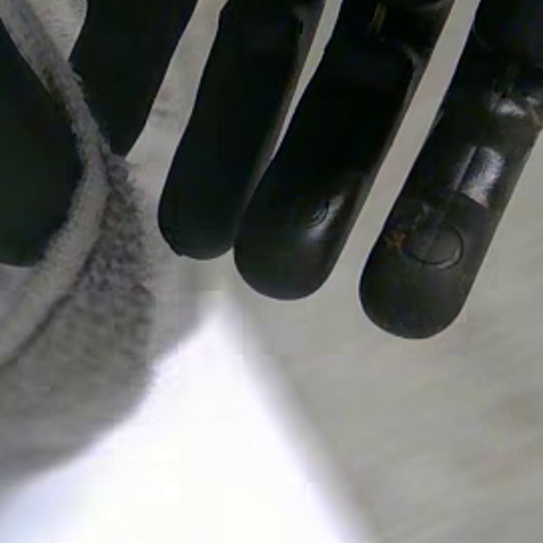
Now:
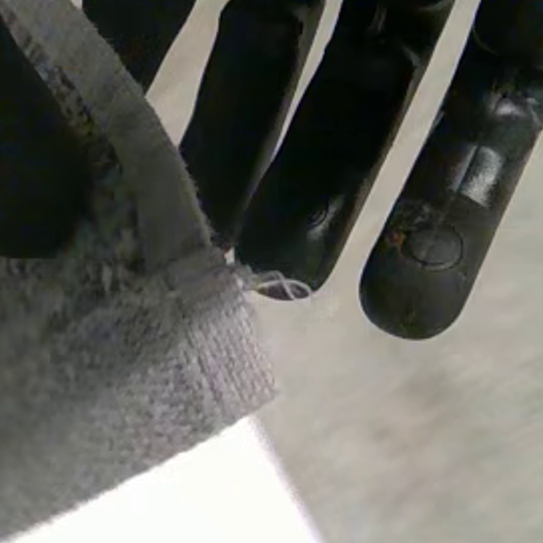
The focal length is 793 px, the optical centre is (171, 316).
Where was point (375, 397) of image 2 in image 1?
[460, 420]
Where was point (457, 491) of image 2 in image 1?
out of view
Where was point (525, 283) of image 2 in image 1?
out of view
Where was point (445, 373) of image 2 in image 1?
out of view
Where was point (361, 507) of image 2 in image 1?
out of view
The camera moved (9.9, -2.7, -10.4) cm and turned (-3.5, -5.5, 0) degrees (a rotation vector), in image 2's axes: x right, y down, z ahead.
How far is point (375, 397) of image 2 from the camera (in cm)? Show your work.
Same point in image 1: (460, 420)
Lens distortion: small
With the camera's turn undone = (460, 420) rotated by (3.5, 5.5, 0) degrees = (548, 374)
Disparity in x = 548 − 375 = 173 px
Pixels from centre = 548 − 171 = 377 px
Depth = (focal length × move right − pixels from centre × move ahead) ÷ disparity = (793 × 9.9 − 377 × (-10.4)) ÷ 173 = (7850.7 − (-3920.8)) ÷ 173 = 11771.5 ÷ 173 = 68.0 cm
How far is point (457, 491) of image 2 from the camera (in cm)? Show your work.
Same point in image 1: out of view, so can't triangulate
Depth by eye ≈ 65.5 cm
